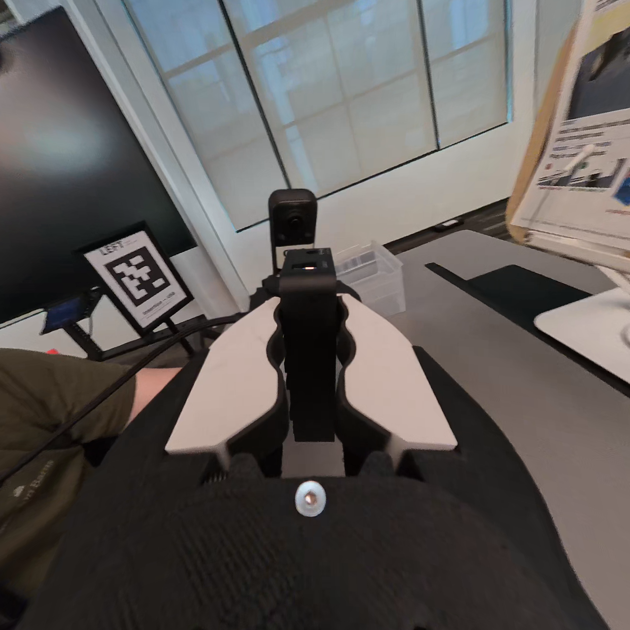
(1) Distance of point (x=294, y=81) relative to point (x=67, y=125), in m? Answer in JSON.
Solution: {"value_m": 1.979}
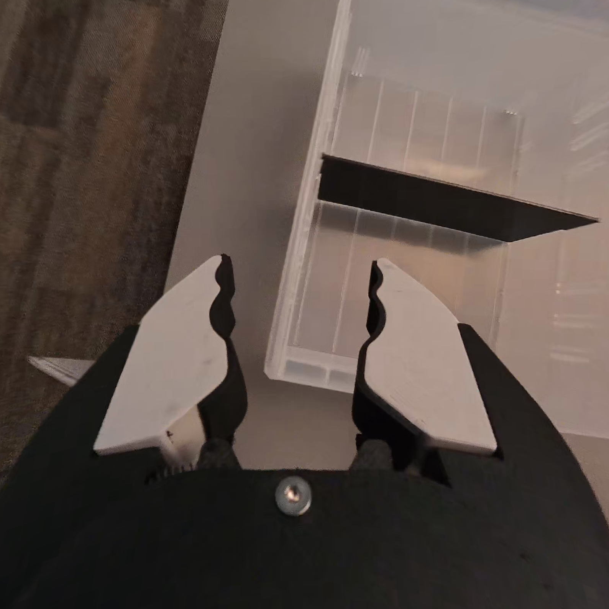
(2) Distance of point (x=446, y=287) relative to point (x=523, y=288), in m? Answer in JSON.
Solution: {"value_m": 0.061}
